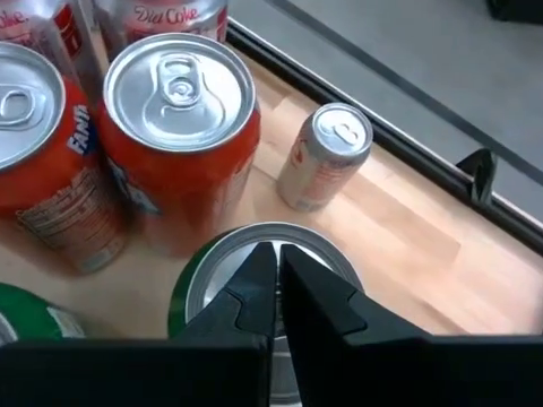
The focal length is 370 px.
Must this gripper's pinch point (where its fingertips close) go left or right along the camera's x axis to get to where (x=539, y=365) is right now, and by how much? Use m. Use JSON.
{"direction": "right", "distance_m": 0.022}

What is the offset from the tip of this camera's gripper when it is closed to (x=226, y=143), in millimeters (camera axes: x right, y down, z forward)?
(-19, -38, 16)

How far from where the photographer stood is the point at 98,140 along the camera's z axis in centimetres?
13.2

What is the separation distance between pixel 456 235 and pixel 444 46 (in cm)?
169.5

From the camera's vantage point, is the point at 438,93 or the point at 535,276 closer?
the point at 535,276

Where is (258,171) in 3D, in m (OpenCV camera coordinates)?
(-0.016, -0.037, 0.422)

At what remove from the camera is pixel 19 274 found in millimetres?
330

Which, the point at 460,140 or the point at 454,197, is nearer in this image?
the point at 454,197

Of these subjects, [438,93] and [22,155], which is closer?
[22,155]

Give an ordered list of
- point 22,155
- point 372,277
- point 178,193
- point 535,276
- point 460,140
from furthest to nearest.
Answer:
1. point 460,140
2. point 535,276
3. point 372,277
4. point 178,193
5. point 22,155

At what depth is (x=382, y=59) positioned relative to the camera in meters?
1.692

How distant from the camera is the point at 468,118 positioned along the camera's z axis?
1.661 meters

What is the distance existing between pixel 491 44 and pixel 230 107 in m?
2.207

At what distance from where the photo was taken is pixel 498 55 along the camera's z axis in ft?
6.108

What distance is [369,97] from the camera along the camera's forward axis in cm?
159.1

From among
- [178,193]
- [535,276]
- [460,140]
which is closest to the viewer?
[178,193]

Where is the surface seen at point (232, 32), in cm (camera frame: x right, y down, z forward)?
(-5.3, -22.9, 48.4)

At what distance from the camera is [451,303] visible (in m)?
0.406

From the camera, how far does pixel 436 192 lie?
457mm

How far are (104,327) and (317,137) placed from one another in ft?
0.839

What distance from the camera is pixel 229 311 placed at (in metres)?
0.066

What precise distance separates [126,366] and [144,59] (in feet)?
0.400

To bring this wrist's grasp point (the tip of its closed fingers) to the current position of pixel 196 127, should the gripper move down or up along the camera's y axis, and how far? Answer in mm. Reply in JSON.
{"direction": "up", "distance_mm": 43}

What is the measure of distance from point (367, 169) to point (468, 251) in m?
0.148

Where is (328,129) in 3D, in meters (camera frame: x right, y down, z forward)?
(0.048, -0.063, 0.313)

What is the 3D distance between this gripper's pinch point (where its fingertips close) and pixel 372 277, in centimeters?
31.4

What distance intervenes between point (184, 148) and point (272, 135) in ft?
1.094
